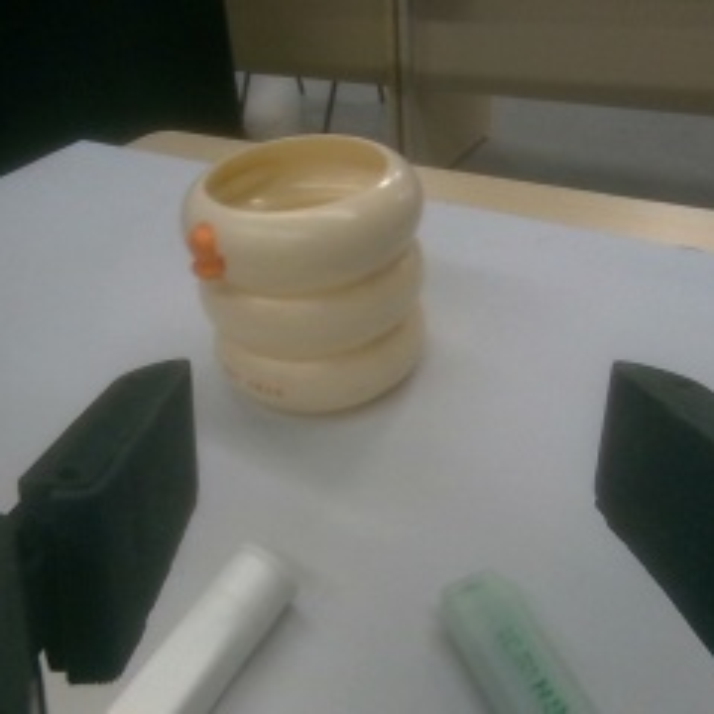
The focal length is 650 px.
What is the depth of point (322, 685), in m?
0.201
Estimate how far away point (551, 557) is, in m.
0.228
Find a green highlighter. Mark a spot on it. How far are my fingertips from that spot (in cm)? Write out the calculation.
Where the fingertips would meet: at (389, 407), depth ≈ 11.2 cm
Green highlighter: at (519, 658), depth ≈ 18.6 cm
Forward = object depth − fingertip depth = 18.6 − 11.2 = 7.4 cm
Right of the fingertips ≈ 4.4 cm
Down from the fingertips ≈ 7.8 cm
Distance = √(forward² + right² + down²) = √(7.4² + 4.4² + 7.8²) = 11.6 cm
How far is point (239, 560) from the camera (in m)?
0.212
